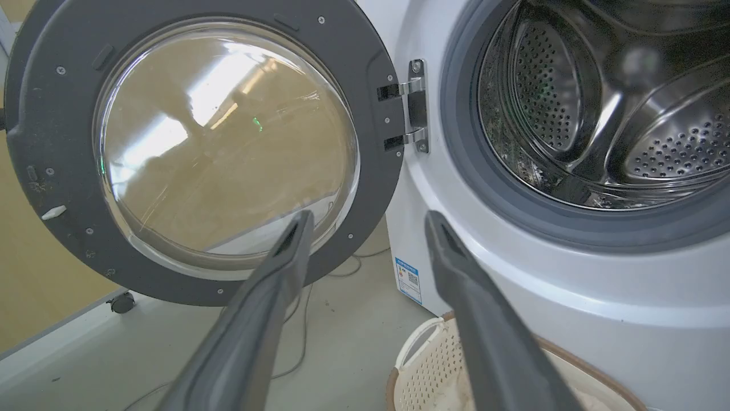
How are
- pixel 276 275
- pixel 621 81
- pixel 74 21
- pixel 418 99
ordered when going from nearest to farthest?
pixel 276 275, pixel 74 21, pixel 418 99, pixel 621 81

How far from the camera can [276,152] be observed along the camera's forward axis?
1.206 ft

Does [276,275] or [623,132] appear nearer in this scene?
[276,275]

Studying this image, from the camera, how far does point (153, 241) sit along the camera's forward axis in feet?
1.165

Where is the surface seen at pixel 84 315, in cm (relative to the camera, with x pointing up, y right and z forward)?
(-37.7, -93.6, 89.0)

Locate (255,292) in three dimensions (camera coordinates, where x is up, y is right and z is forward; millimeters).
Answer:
(-24, -29, 76)

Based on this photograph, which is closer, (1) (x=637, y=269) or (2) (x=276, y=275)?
(2) (x=276, y=275)

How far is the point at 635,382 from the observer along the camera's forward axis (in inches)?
13.38

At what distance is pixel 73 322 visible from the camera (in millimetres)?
866

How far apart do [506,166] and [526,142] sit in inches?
11.91

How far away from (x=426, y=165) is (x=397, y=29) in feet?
0.709

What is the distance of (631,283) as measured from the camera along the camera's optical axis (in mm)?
316

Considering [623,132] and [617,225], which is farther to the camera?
[623,132]

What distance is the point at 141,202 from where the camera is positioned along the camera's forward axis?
0.334 meters

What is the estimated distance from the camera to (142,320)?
83.6cm

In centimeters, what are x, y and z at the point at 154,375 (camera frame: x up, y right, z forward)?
(-42.1, -51.0, 65.8)

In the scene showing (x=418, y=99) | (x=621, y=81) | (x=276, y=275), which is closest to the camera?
(x=276, y=275)

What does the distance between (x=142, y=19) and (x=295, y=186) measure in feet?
0.791

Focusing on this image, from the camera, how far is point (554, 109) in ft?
2.112

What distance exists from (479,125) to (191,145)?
41.3cm

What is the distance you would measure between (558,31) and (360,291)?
0.791m

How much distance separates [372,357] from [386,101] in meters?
0.543

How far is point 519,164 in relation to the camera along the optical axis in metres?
0.656
